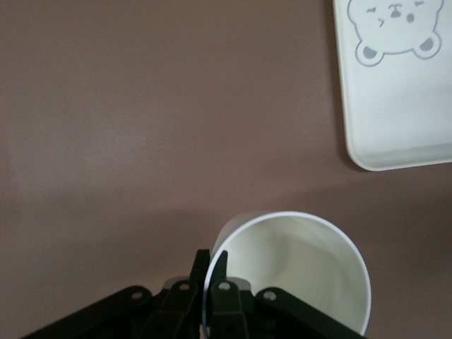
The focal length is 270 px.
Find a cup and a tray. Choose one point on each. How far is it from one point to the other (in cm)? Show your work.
Cup: pixel (295, 252), depth ≈ 18.6 cm
Tray: pixel (394, 44), depth ≈ 30.1 cm
Gap in the image plane ≈ 24.1 cm
Depth gap = 30.1 - 18.6 = 11.5 cm
Distance = √(gap in the image plane² + depth gap²) = √(24.1² + 11.5²) = 26.7 cm
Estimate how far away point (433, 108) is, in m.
0.30
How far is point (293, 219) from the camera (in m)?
0.18
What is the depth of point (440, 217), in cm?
31.7
